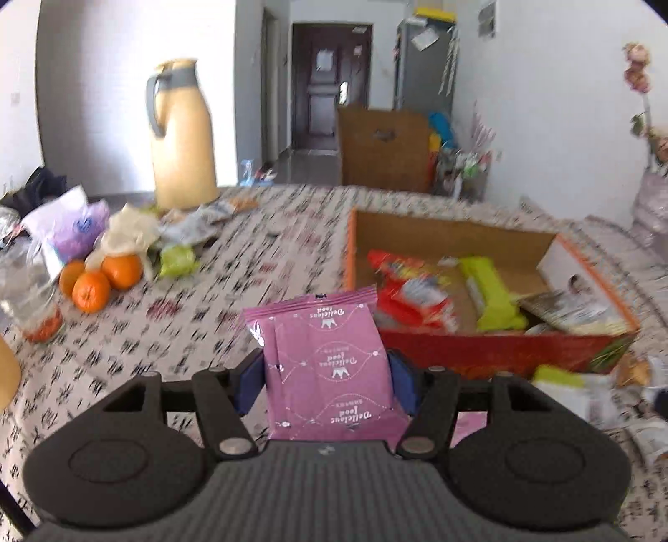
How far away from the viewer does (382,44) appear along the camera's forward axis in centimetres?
347.1

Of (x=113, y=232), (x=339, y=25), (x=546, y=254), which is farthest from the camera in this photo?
(x=339, y=25)

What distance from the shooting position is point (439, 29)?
2.08 metres

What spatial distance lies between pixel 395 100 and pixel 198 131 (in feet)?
9.08

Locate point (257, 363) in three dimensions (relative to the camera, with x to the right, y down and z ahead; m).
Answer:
(-0.029, 0.034, 0.123)

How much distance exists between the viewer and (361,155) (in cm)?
110.7

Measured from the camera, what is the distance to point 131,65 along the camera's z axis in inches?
77.55

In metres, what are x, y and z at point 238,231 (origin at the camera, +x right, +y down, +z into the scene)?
(-0.145, -0.077, 0.489)

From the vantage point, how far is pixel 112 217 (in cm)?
37.1

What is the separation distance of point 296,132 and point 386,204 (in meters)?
4.24

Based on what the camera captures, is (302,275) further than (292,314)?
Yes

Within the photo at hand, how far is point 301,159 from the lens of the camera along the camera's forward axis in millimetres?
3954

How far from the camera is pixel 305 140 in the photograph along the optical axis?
4337 millimetres

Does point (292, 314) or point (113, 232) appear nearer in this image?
point (292, 314)

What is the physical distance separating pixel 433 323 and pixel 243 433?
0.23 meters

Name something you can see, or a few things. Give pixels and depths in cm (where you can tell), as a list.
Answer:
- green bar (493, 296): 31.9 cm
- red packet (409, 288): 29.0 cm
- glass jar (29, 304)
- yellow thermos (182, 138): 49.4 cm
- purple tissue pack (75, 232): 32.8 cm
- pink snack packet (326, 367): 12.9 cm

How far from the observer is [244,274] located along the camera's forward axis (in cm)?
38.5

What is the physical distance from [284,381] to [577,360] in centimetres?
27.6
